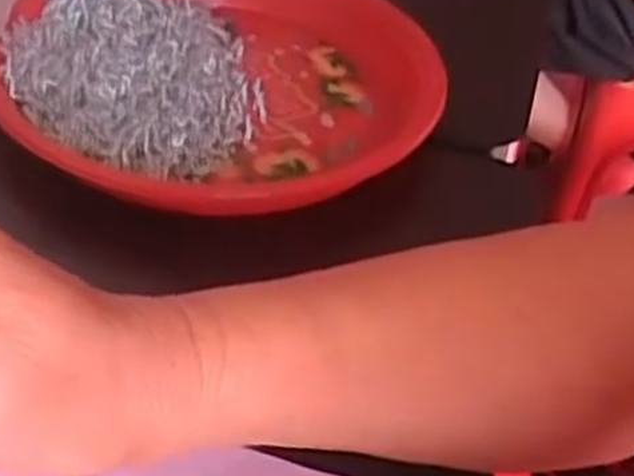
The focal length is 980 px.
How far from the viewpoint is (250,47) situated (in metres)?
0.583

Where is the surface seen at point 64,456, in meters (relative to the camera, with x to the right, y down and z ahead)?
(-0.063, 0.054, 0.243)

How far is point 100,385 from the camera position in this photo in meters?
0.244

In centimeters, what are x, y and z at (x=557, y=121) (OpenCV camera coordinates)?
(34.4, -16.7, 141.5)

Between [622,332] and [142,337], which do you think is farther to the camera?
[622,332]

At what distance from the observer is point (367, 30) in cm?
57.6

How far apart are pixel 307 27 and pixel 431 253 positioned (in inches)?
10.99

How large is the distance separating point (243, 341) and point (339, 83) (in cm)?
30.2

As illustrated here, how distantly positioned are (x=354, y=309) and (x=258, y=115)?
9.17 inches

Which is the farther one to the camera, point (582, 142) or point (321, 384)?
point (582, 142)

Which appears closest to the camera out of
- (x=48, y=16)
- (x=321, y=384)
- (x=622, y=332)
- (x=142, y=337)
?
(x=142, y=337)

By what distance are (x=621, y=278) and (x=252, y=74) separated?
271mm

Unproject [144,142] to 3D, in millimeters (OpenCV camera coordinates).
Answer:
(-84, -46, 474)

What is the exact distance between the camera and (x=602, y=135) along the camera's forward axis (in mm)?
1288

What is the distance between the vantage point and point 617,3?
3.886 feet

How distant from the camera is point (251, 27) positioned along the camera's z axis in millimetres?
617

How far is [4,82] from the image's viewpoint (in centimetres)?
48.7

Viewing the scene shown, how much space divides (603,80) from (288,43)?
2.432ft

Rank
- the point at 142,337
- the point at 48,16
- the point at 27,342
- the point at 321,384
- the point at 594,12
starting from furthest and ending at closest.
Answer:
the point at 594,12, the point at 48,16, the point at 321,384, the point at 142,337, the point at 27,342

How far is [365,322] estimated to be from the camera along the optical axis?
308mm

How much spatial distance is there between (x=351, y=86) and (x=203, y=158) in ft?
0.395

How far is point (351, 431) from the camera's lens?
0.310 meters

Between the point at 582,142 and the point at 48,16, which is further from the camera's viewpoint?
the point at 582,142
